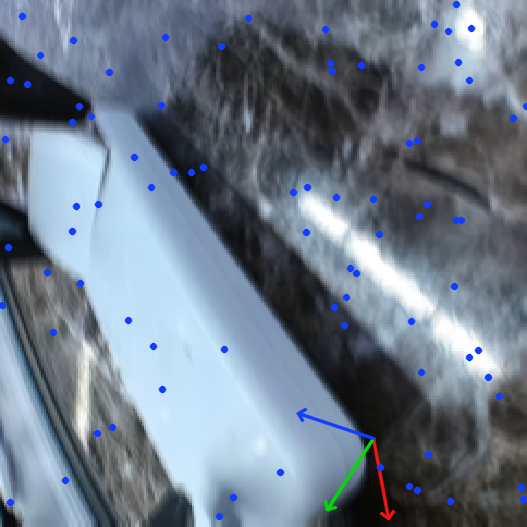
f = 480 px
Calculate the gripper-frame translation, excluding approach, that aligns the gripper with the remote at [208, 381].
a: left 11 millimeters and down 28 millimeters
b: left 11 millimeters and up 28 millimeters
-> b: left 11 millimeters and up 28 millimeters
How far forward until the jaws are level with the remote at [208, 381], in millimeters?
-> 11 millimeters.
